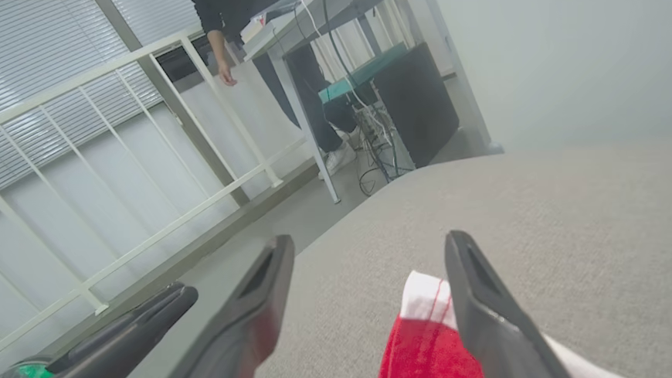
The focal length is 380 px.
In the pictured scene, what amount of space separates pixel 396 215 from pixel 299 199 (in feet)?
6.245

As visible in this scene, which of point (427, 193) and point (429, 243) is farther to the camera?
point (427, 193)

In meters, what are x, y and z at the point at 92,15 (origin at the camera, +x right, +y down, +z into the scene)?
(-1.235, -0.879, 2.044)

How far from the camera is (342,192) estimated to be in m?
2.052

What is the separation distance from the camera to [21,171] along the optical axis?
195.8 centimetres

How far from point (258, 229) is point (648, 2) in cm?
201.0

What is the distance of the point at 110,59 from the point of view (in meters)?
2.091

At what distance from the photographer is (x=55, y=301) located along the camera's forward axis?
205.9cm

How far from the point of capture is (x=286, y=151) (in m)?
2.520

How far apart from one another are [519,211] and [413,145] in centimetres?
144.1

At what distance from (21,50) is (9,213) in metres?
0.790

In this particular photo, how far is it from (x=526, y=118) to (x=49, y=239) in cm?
229.7

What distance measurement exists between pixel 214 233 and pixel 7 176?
1.008 m

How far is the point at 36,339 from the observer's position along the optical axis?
6.594 ft

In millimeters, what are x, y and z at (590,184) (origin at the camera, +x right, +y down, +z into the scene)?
(235, -5, 336)

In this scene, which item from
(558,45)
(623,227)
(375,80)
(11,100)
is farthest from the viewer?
(11,100)

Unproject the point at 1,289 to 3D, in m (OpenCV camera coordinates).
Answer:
(-1.672, 0.504, 1.949)

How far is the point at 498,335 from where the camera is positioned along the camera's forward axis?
7.0 cm

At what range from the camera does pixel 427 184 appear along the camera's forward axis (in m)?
0.551

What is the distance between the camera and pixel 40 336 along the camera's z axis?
2.023 metres

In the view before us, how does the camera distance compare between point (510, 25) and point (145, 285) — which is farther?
point (145, 285)

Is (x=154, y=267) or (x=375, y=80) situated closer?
(x=375, y=80)

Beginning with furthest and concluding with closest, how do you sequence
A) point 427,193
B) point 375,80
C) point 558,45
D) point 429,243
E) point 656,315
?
point 375,80 → point 558,45 → point 427,193 → point 429,243 → point 656,315
